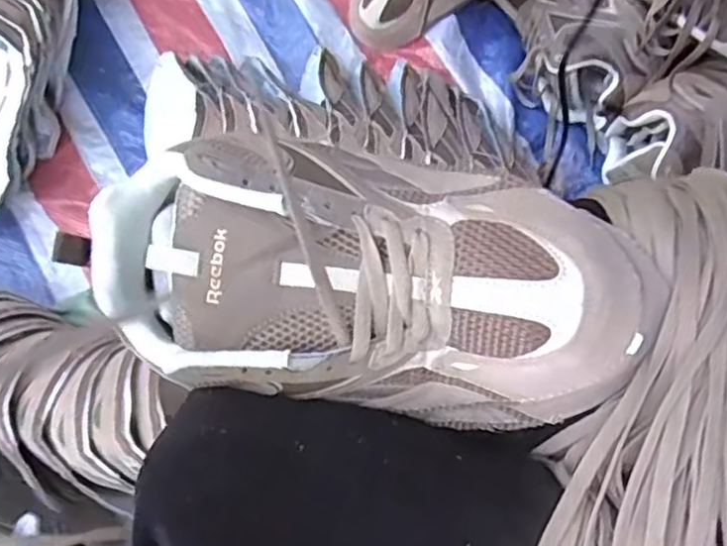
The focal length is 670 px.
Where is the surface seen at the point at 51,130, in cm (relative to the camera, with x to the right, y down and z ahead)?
(-39.0, -17.9, 83.5)

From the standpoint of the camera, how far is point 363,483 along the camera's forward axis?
305 mm

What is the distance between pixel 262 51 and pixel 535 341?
2.310ft

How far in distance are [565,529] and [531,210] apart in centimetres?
14.6

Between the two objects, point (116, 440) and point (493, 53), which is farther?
point (493, 53)

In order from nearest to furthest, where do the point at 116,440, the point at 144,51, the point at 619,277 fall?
the point at 619,277 < the point at 116,440 < the point at 144,51

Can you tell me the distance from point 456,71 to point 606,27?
0.677 ft

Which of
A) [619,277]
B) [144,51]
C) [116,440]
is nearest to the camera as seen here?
[619,277]

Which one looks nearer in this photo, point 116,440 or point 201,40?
point 116,440

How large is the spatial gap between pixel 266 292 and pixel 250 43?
0.68 m

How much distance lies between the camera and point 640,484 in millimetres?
295

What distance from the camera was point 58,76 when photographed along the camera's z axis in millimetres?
865

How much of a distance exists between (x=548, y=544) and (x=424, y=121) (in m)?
0.49

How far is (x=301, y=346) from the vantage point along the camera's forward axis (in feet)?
1.01

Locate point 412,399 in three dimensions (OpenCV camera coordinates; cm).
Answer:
(2.6, 6.6, 34.7)

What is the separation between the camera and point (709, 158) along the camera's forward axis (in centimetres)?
66.7

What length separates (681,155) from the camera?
66.9 centimetres

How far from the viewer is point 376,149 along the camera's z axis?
68.5 centimetres

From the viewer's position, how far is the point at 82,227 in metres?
0.84

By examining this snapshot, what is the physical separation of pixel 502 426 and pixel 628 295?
104mm

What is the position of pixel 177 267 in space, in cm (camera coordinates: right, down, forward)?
(-8.6, -0.3, 30.7)

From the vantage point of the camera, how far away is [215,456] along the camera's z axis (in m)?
0.30
